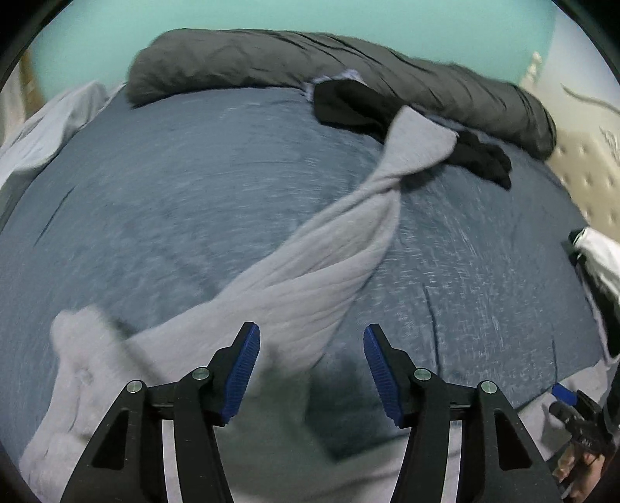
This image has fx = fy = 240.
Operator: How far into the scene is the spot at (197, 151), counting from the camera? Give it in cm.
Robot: 36.1 cm
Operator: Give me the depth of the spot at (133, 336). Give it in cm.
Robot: 18.7 cm
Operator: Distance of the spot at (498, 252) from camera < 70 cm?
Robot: Yes
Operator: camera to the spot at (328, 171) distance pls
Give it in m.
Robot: 0.358 m
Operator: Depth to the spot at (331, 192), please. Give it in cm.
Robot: 32.9 cm
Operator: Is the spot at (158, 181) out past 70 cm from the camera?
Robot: No
